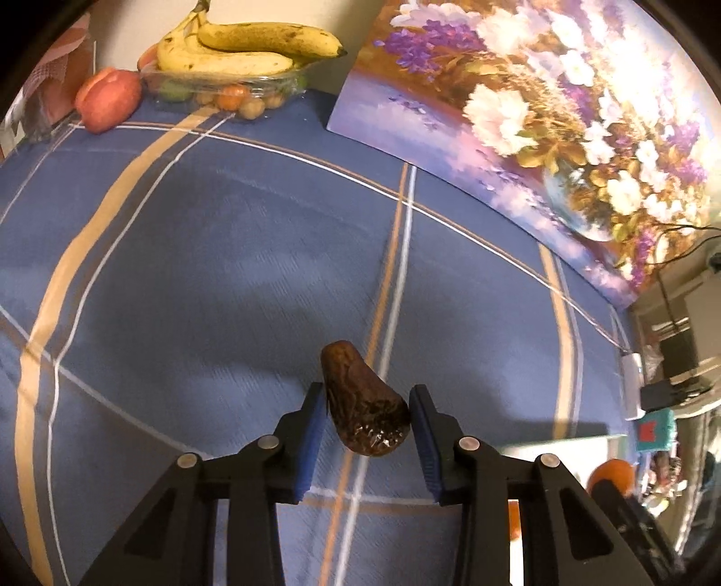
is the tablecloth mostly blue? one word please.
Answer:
yes
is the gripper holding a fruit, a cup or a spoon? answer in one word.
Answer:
fruit
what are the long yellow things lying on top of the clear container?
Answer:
they're bananas.
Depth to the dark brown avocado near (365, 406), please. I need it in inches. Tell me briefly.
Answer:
Measured from the camera, the dark brown avocado near (365, 406) is 3.9in away.
